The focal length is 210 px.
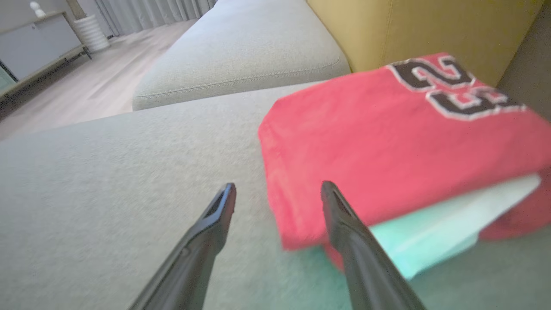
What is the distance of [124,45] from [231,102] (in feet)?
10.362

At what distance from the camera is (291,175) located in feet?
0.520

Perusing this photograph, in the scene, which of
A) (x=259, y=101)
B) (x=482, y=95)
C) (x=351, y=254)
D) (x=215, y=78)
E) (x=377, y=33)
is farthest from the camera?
(x=215, y=78)

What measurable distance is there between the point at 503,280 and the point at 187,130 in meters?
0.310

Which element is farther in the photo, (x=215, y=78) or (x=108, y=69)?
(x=108, y=69)

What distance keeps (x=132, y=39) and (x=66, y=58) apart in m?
0.843

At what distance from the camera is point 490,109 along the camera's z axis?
147 millimetres

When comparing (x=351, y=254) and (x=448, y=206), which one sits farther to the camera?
(x=448, y=206)

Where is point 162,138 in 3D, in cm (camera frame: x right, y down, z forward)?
(-13.9, -4.1, 25.8)

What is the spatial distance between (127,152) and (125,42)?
3324 mm

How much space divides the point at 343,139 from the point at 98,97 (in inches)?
73.91

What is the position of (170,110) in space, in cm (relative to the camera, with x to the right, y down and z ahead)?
(-16.3, -9.4, 32.5)

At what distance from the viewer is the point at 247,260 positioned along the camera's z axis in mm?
145

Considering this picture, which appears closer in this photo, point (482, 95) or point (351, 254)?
point (351, 254)

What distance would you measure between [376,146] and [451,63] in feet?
0.450

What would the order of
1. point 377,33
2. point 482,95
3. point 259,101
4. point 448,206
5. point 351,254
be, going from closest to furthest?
point 351,254, point 448,206, point 482,95, point 259,101, point 377,33

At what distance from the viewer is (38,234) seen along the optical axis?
179 mm

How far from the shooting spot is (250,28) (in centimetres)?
62.8

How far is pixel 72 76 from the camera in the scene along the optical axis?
1.971 m

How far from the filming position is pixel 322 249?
0.474ft

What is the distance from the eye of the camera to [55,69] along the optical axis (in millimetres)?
2221

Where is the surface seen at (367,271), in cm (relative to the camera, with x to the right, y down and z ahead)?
(2.8, 3.0, 6.4)

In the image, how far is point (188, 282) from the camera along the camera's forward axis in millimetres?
61
